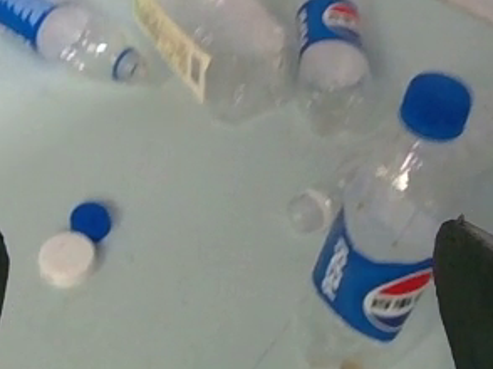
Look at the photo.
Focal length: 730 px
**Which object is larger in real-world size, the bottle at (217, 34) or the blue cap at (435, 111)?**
The bottle.

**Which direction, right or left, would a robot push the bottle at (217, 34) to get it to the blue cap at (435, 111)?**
Right.

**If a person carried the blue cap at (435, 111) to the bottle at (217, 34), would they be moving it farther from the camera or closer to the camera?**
Farther.

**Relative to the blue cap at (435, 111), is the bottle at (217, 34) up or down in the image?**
Up.

